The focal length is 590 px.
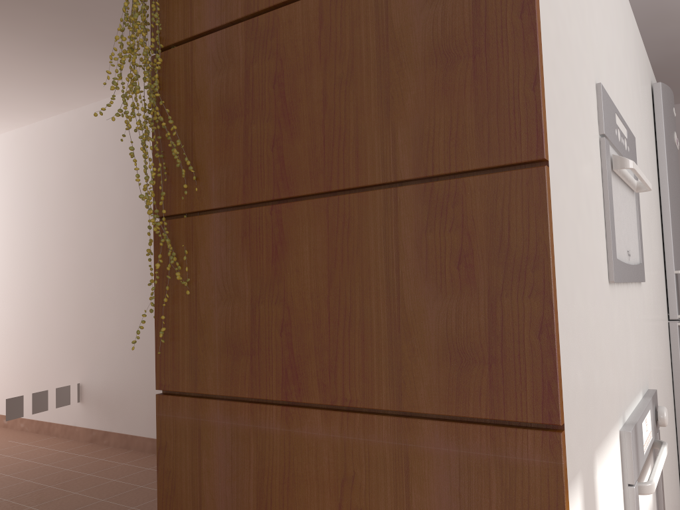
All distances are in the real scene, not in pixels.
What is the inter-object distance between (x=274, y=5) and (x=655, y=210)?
6.21ft

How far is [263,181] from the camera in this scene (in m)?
1.20

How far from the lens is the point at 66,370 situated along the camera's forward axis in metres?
4.46

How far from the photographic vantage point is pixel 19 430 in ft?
15.6

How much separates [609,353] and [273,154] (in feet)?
2.71

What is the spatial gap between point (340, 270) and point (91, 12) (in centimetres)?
264

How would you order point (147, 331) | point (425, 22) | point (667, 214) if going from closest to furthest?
point (425, 22)
point (667, 214)
point (147, 331)

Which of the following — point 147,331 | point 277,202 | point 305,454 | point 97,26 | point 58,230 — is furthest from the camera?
point 58,230

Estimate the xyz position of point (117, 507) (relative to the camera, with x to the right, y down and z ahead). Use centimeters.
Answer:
(-109, 124, 290)

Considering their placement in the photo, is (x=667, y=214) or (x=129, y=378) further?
(x=129, y=378)

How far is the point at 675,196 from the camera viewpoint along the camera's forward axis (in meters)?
2.65

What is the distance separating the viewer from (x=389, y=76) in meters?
1.05

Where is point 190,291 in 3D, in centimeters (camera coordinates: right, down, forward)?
(-33, 8, 131)

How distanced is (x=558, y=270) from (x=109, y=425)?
3964 mm

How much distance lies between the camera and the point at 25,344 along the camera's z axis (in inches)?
188

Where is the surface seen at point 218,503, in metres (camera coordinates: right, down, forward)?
(-0.26, 0.52, 1.24)

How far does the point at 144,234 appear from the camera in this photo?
4024mm

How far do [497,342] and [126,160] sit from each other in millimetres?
3768

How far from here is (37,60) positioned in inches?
142

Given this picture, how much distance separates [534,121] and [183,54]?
831mm

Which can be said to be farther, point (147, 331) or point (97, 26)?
point (147, 331)

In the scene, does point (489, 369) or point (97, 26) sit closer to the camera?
point (489, 369)

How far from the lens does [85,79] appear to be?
3929 mm
